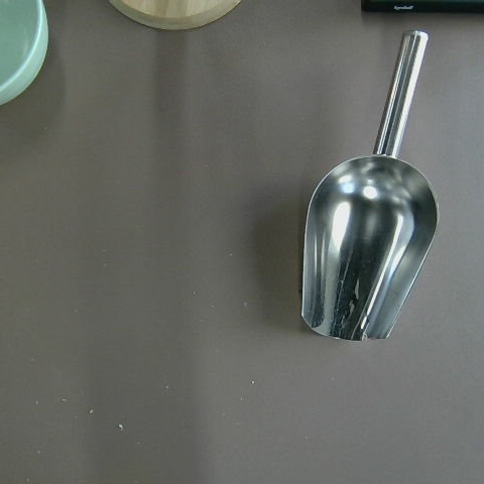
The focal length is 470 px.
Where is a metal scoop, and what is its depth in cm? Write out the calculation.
Location: (371, 226)
Edges: (334, 168), (437, 208)
Size in pixels = √((437 − 334)² + (208 − 168)²) = 110 px
True size ≈ 8.1 cm
Distance from the camera = focal length × true size ÷ size in pixels = 470 × 8.1 ÷ 110 = 34.6 cm
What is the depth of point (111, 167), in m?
0.390
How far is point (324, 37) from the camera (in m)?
0.395
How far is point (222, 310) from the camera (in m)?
0.382
